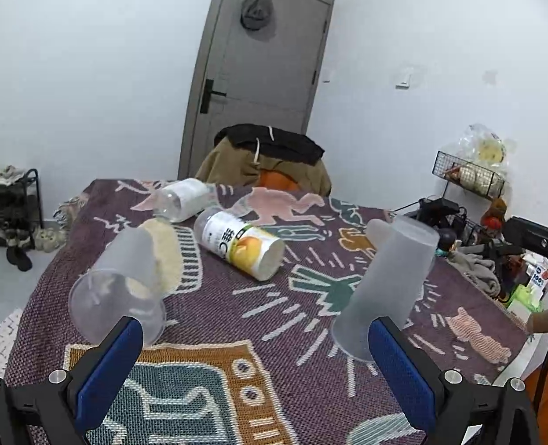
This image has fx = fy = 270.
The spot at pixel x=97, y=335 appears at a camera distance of 19 centimeters.
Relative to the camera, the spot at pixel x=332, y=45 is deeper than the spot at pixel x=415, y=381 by 159 centimeters.
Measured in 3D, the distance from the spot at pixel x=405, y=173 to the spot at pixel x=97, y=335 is 132 centimeters.
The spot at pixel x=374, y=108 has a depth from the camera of 135 centimeters.
